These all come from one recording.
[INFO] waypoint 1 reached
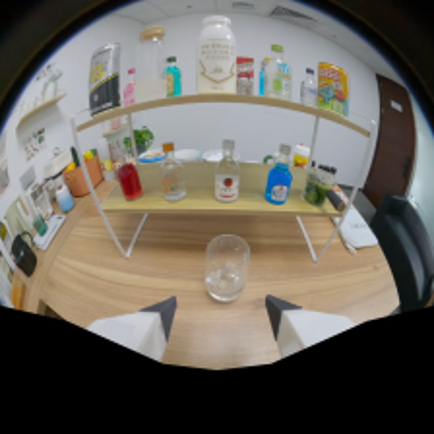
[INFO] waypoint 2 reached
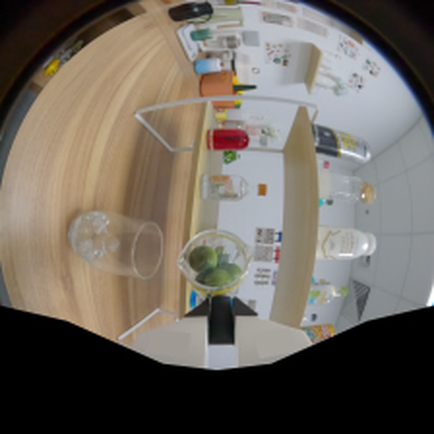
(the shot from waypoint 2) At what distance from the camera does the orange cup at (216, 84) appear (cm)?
56.5 centimeters

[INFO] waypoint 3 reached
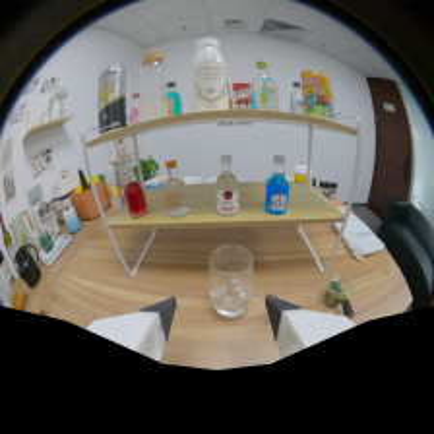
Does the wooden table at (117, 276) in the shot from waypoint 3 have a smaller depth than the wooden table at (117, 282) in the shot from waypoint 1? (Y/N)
N

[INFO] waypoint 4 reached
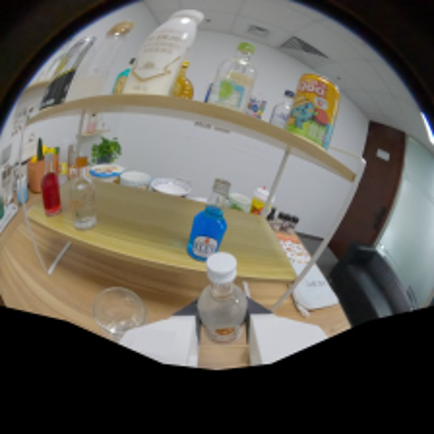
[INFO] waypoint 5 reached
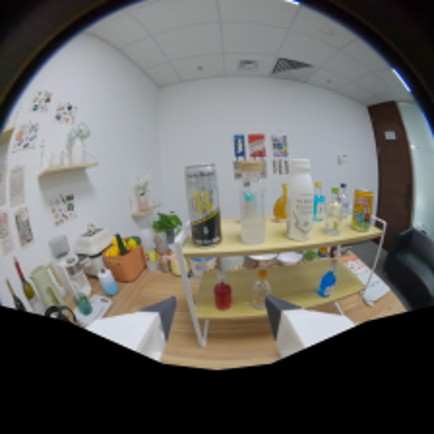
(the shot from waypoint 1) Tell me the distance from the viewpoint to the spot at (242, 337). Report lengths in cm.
24.3 centimeters

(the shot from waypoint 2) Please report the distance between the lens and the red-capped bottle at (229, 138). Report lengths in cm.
24.9 centimeters

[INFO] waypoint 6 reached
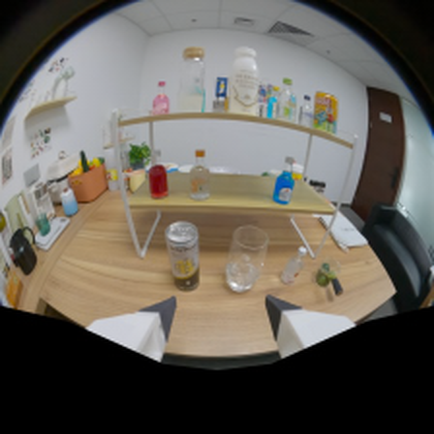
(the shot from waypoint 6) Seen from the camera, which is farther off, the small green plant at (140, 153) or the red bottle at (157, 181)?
the small green plant

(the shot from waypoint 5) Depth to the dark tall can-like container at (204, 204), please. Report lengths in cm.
27.6 centimeters

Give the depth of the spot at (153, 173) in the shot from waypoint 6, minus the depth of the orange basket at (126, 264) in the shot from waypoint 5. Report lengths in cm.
-36.5 centimeters

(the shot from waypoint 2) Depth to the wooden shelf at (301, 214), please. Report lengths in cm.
25.2 centimeters

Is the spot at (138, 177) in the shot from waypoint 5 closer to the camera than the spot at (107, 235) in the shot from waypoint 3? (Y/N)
N

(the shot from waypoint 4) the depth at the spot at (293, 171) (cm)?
204.3 centimeters

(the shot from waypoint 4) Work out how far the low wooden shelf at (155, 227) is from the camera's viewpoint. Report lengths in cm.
23.9 centimeters

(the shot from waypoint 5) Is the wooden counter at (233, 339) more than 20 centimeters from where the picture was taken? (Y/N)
Y

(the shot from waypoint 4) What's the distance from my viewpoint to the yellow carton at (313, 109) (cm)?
12.4 centimeters

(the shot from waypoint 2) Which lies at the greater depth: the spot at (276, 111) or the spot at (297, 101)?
the spot at (276, 111)

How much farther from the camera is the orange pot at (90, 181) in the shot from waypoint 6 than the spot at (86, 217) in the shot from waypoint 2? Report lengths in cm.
42.6 centimeters

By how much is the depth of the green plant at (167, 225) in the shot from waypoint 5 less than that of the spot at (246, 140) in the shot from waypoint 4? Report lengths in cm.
34.8 centimeters

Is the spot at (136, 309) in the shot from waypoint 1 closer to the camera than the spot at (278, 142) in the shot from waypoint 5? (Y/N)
Y

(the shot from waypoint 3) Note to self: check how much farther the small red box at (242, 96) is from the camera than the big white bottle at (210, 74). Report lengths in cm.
140.3 centimeters

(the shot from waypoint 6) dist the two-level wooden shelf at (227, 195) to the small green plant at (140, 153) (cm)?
127.8 centimeters

